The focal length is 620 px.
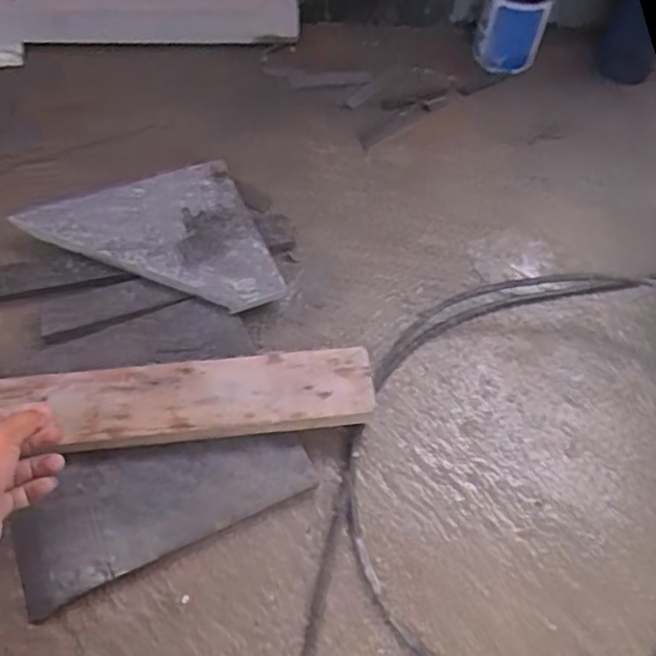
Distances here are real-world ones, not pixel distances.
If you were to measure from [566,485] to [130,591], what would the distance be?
440 mm

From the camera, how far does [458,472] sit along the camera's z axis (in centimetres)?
65.4

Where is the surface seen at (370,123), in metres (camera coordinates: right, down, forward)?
(0.064, -0.308, 0.932)

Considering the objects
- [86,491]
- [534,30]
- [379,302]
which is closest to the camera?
[86,491]

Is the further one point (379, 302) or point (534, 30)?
point (534, 30)

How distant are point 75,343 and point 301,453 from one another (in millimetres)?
284

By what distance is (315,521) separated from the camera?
617mm

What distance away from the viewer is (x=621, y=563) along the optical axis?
605 millimetres

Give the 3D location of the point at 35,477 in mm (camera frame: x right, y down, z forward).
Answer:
(-258, 132, 560)

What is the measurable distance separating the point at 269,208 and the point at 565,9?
2.167 ft

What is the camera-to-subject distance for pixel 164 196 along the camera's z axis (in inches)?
31.11

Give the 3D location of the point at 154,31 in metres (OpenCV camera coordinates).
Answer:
(-0.279, -0.479, 0.997)

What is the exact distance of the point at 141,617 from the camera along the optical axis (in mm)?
570

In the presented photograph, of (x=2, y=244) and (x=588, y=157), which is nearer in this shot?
(x=2, y=244)

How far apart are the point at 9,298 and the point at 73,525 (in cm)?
29.1

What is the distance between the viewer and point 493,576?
0.60 meters

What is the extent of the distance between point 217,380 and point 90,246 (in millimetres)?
257

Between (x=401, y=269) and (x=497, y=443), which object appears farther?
(x=401, y=269)

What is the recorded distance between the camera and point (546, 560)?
23.87 inches

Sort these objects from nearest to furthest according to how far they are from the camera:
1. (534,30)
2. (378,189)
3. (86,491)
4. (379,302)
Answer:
1. (86,491)
2. (379,302)
3. (378,189)
4. (534,30)

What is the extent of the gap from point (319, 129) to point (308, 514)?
57.2cm

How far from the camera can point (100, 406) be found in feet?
2.05

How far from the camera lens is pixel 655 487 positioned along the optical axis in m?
0.65
